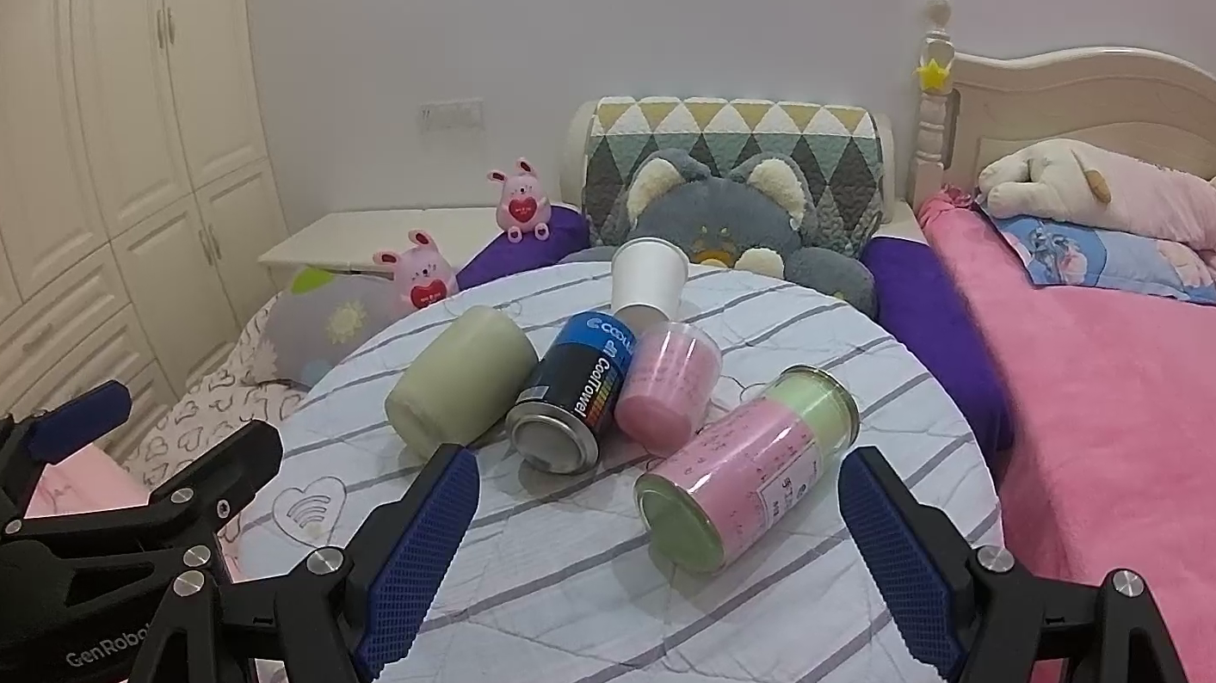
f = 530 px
From where this photo was taken, how far away is the white paper cup at <648, 265>?
=> About 0.458 m from the camera.
Guess the length of the pink cup at <676, 362>.
=> About 0.088 m.
how wide the pink cup at <676, 362> is?
=> That'd be about 0.055 m.
Give the depth of the pink cup at <676, 362> relative to the camera.
=> Approximately 0.345 m.
